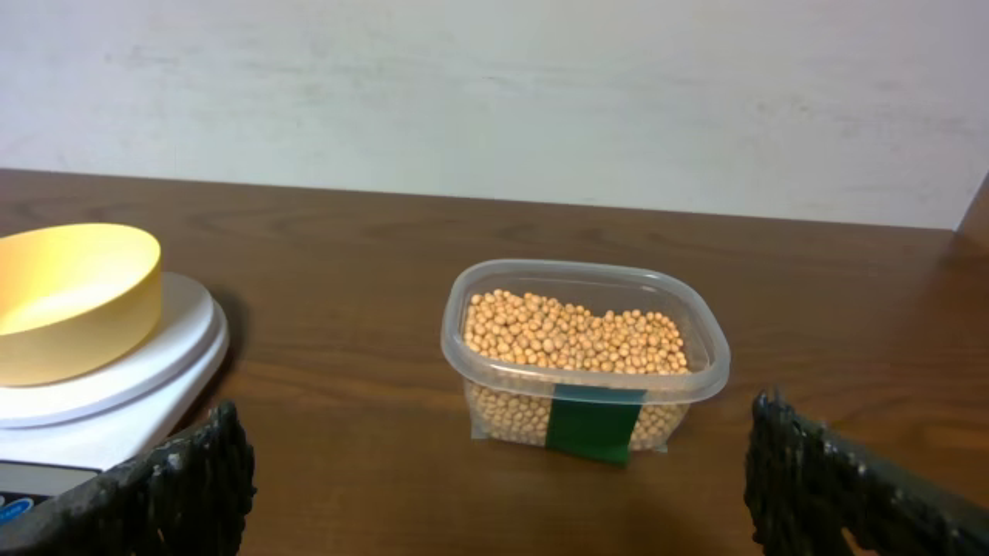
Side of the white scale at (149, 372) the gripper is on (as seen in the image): right
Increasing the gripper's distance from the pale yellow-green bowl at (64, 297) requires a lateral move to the right.
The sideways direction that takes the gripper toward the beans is right.
